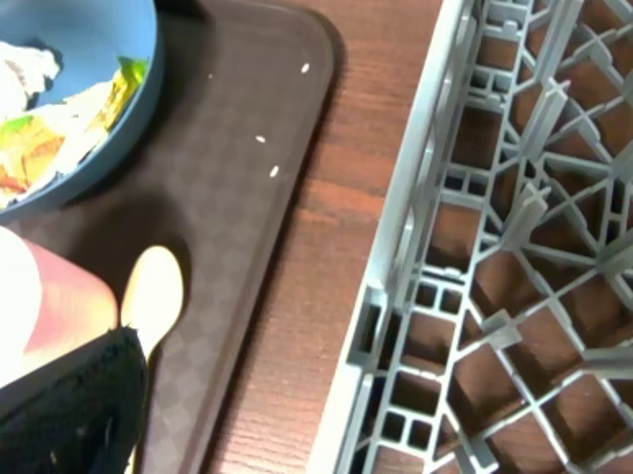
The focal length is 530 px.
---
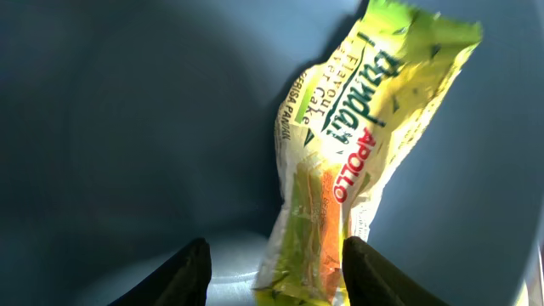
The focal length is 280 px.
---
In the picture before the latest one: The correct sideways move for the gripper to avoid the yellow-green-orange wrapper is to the right.
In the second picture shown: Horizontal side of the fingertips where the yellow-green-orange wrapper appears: right
